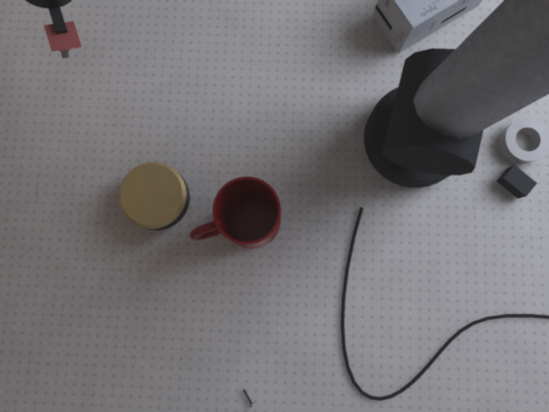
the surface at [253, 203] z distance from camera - 640 millimeters
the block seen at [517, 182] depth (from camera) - 621 millimeters
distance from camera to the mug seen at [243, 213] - 638 millimeters
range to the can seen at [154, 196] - 611 millimeters
